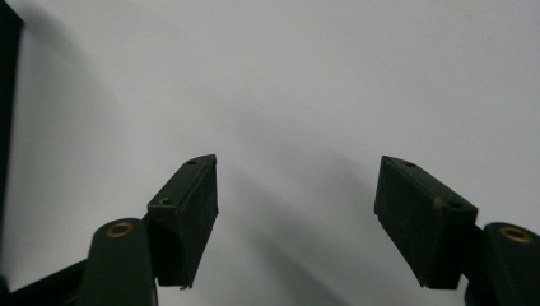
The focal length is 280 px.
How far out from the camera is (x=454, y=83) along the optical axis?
0.545ft

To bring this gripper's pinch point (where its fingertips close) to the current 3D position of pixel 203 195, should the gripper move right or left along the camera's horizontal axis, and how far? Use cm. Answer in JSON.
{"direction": "left", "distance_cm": 2.8}

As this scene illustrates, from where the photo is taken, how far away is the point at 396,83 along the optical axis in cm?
16.7

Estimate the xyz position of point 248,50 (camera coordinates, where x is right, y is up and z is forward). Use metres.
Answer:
(-0.014, 0.067, 0.182)

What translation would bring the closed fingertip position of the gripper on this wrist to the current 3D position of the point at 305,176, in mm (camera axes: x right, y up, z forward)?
(9, -6, 31)

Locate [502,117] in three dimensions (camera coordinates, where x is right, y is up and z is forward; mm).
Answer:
(131, 20, 155)

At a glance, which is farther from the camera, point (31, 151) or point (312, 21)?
point (312, 21)

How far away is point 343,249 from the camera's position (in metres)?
0.13

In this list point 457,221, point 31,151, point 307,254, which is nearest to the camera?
point 457,221

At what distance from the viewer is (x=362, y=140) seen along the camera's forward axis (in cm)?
15.1

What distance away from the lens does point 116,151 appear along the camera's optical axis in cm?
15.2

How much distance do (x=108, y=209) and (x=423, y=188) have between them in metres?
0.14

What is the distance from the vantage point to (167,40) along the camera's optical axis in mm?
188

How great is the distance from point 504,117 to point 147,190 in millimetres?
200

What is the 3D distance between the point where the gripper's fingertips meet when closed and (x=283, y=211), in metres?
0.03

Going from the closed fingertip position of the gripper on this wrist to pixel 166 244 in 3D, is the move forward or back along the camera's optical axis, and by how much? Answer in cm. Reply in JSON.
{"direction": "back", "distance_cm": 4.7}

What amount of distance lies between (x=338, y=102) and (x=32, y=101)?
0.18 m

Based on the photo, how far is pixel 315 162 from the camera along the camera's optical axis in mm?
146

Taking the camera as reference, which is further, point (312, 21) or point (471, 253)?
point (312, 21)

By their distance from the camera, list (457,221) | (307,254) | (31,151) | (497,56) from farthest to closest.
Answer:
(497,56), (31,151), (307,254), (457,221)

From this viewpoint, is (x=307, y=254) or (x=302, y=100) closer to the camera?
(x=307, y=254)

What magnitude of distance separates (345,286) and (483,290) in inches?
2.71

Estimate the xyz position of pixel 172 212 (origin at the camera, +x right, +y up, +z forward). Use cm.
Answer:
(-2.3, -1.4, 6.5)

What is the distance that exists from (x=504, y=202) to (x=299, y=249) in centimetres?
10.4

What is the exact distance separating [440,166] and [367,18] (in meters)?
0.11

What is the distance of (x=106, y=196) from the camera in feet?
0.46

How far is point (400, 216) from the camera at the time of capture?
0.09 m
